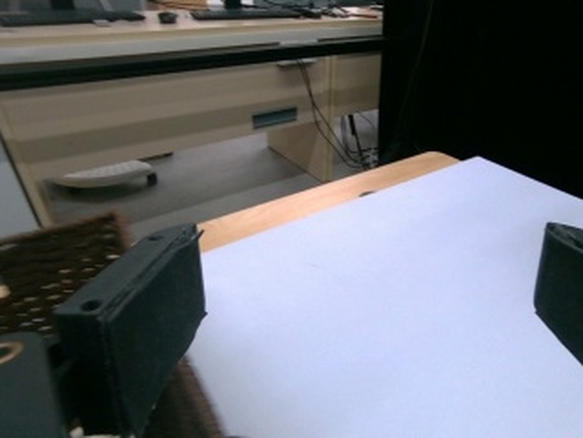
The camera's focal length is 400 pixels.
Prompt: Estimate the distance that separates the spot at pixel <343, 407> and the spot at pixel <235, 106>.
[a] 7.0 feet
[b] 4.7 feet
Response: [b] 4.7 feet

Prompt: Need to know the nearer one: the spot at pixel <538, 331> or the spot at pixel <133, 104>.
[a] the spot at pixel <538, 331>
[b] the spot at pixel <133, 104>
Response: [a] the spot at pixel <538, 331>

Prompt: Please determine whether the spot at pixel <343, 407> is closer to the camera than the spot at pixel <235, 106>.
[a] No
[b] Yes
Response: [b] Yes

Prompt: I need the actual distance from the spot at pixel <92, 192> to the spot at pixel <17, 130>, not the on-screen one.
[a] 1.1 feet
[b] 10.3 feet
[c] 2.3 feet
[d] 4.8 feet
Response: [c] 2.3 feet

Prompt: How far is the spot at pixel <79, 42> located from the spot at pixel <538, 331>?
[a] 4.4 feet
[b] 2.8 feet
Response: [a] 4.4 feet

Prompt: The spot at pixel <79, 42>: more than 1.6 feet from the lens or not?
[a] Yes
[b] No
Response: [a] Yes

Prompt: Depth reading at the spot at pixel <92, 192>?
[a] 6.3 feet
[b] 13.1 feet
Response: [a] 6.3 feet

